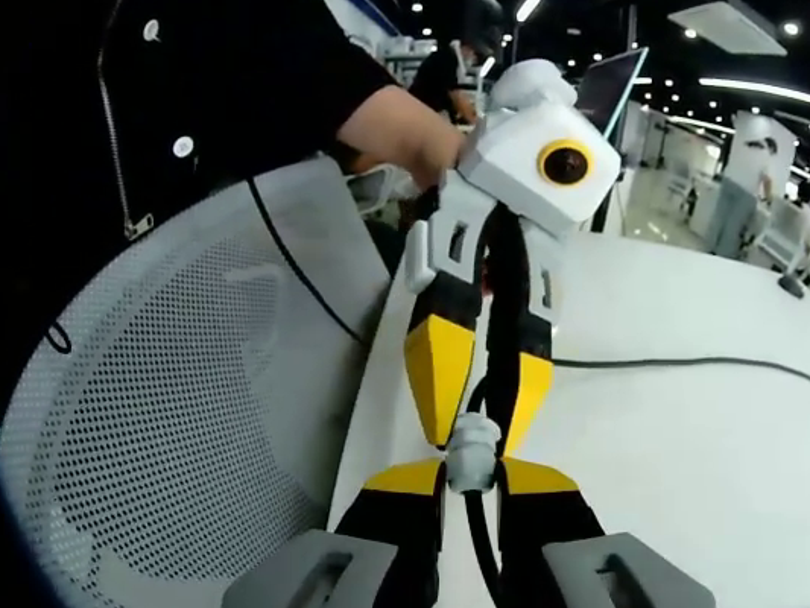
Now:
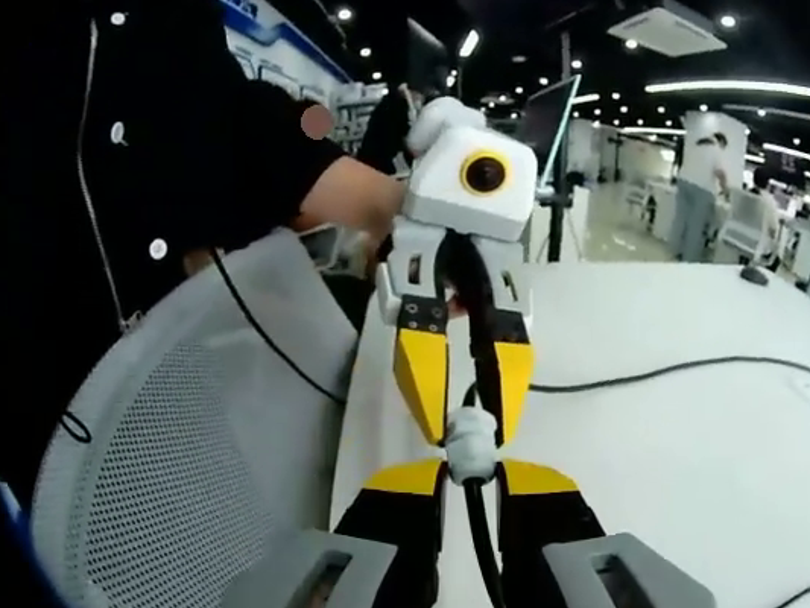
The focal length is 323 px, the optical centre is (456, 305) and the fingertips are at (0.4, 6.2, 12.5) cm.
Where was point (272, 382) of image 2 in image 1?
[296, 313]
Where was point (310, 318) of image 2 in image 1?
[343, 252]
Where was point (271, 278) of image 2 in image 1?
[305, 205]
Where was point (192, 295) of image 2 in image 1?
[212, 213]
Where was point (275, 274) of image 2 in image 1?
[311, 202]
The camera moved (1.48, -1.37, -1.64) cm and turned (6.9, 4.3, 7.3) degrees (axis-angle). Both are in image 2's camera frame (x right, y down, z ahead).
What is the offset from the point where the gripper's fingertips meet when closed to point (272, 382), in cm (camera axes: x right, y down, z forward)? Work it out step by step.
In image 1: (296, 313)
Lens distortion: too large to triangulate
Estimated depth ≈ 23.1 cm
Right of the camera ≈ -15.2 cm
Down from the camera ≈ 6.4 cm
From the fingertips = (right, down, depth) - fingertips = (-15.2, 6.4, 23.1) - (0.4, 6.2, 12.5) = (-15.6, 0.2, 10.6) cm
Between the fingers? no
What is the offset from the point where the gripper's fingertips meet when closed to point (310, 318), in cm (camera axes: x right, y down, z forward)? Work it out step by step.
In image 1: (343, 252)
Lens distortion: too large to triangulate
Estimated depth ≈ 32.2 cm
Right of the camera ≈ -15.6 cm
Down from the camera ≈ 1.4 cm
From the fingertips = (right, down, depth) - fingertips = (-15.6, 1.4, 32.2) - (0.4, 6.2, 12.5) = (-16.0, -4.8, 19.7) cm
Between the fingers? no
